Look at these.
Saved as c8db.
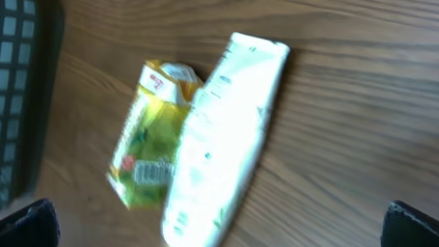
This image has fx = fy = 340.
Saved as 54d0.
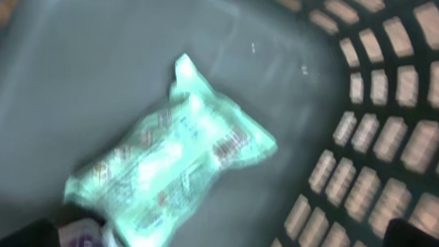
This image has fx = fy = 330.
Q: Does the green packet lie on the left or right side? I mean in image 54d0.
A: Left
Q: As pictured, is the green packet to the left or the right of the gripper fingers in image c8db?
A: Left
